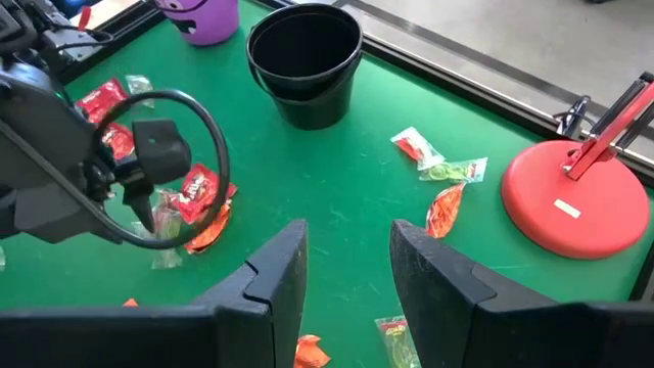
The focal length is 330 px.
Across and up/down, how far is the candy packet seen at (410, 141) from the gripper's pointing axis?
104 mm to the right, 52 mm down

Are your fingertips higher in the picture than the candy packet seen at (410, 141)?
no

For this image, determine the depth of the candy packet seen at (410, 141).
approx. 456 mm

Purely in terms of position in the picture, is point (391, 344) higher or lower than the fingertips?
lower

